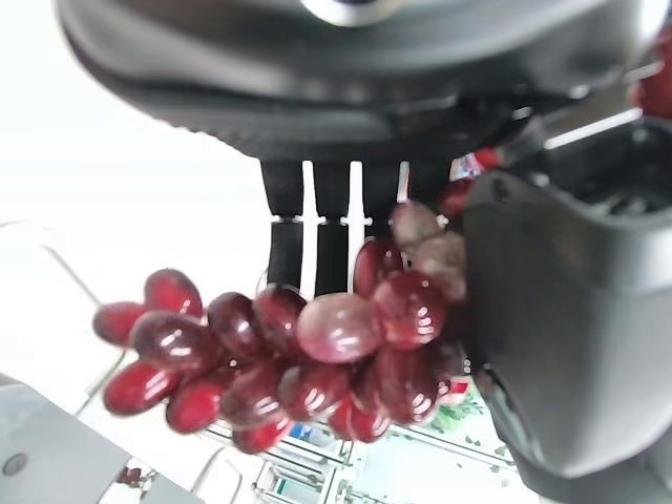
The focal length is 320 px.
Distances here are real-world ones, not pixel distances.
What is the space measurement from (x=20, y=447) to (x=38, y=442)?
1.9 cm

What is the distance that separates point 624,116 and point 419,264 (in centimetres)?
4.9

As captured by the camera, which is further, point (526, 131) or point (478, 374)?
point (478, 374)

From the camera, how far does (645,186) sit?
0.05 m

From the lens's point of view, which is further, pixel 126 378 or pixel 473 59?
pixel 126 378

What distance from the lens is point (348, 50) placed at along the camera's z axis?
0.143ft

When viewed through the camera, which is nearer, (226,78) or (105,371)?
(226,78)

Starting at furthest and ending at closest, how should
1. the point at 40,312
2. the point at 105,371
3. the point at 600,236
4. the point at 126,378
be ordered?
the point at 105,371
the point at 40,312
the point at 126,378
the point at 600,236

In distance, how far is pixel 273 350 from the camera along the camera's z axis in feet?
0.31

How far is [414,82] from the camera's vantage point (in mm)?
48

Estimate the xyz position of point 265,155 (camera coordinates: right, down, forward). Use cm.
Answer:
(-2.2, -2.6, 8.0)

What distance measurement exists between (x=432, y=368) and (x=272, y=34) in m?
0.08

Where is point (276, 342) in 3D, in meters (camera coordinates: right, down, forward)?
(-0.022, 0.023, 0.091)

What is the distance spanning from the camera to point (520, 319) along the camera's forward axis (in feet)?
0.20

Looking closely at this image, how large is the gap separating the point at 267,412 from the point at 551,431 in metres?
0.07

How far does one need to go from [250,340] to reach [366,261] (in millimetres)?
44

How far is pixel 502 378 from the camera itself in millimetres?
71

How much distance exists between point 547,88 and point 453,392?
0.08 m

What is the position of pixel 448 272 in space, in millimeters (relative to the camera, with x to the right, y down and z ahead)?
(24, 3, 79)

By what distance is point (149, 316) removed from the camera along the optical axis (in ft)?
0.32

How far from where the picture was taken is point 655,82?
0.13 meters

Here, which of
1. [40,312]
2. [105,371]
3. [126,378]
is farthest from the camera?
[105,371]

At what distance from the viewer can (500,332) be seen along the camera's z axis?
0.07 metres
